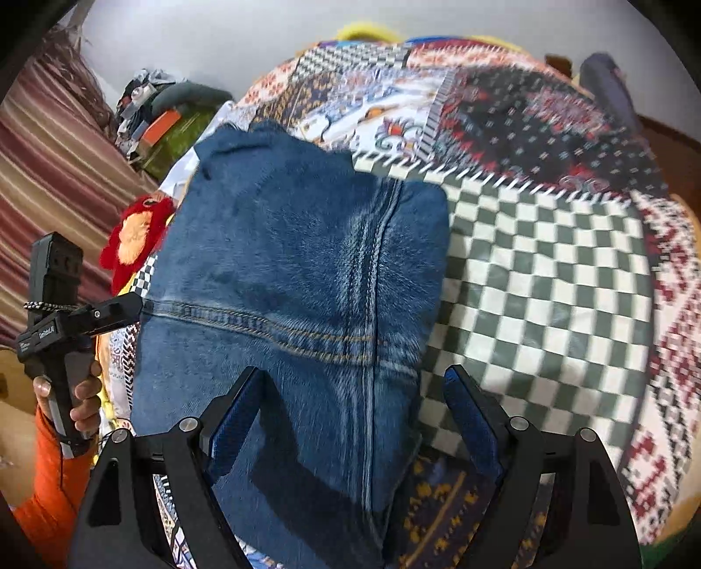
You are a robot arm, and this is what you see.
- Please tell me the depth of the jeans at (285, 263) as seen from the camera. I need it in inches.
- 5.3 inches
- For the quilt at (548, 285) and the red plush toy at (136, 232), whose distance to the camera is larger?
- the red plush toy
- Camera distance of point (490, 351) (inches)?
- 5.4 inches
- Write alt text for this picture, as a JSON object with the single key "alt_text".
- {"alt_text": "Folded blue denim lying on a colorful patchwork bedspread, with black gripper jaws in the foreground and a hand holding a black device at the left."}
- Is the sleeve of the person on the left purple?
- No, it's orange.
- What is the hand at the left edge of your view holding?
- It is holding a black handheld gripper device.
